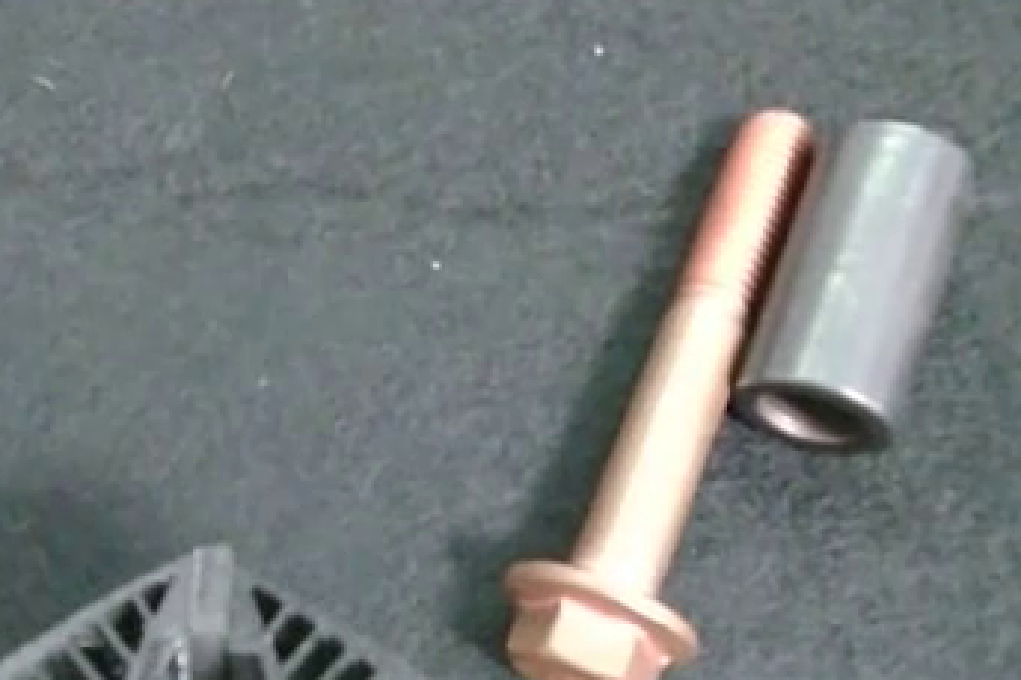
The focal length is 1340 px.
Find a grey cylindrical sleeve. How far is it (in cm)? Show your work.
Location: (850, 289)
Edge pixels: (801, 444), (914, 125)
Span in pixels = sqrt((914 - 801)^2 + (444 - 125)^2) = 338 px
Real span ≈ 3.7 cm
Depth = focal length * real span / span in pixels = 1340 * 3.7 / 338 = 14.7 cm
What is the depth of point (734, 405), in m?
0.152
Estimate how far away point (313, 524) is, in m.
0.156
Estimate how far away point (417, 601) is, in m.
0.151
